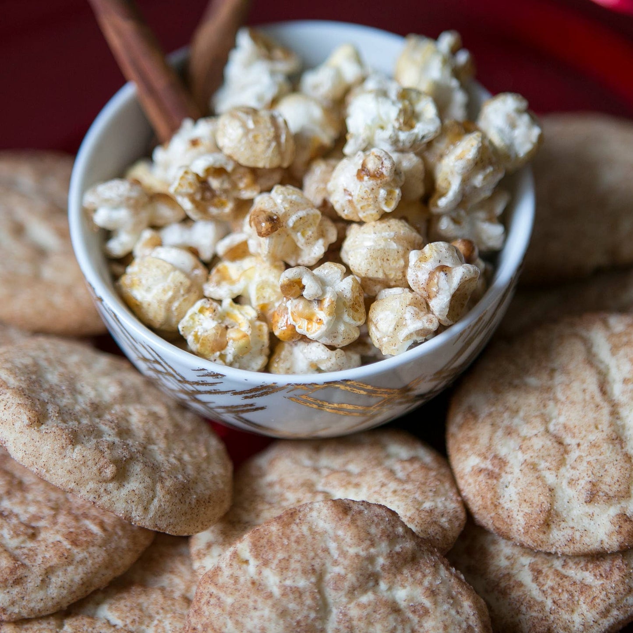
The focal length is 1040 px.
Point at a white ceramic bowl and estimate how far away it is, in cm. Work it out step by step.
Pixel: (288, 392)
Edge pixels: (72, 176), (456, 376)
Span in pixels = √((456 - 72)² + (376 - 176)²) = 433 px
Real span ≈ 11.1 cm
Depth = focal length × real span / span in pixels = 1040 × 11.1 / 433 = 26.7 cm
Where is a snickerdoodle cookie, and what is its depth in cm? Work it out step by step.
Pixel: (339, 479)
Edge pixels: (191, 539), (451, 475)
Span in pixels = √((451 - 191)² + (539 - 475)²) = 268 px
Real span ≈ 7.2 cm
Depth = focal length × real span / span in pixels = 1040 × 7.2 / 268 = 27.9 cm
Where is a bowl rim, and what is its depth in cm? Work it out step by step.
Pixel: (264, 377)
Edge pixels: (68, 213), (508, 282)
Span in pixels = √((508 - 68)² + (282 - 213)²) = 445 px
Real span ≈ 11.5 cm
Depth = focal length × real span / span in pixels = 1040 × 11.5 / 445 = 26.9 cm
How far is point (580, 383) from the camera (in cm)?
27.9
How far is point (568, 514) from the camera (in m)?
0.260
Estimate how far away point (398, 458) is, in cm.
28.4
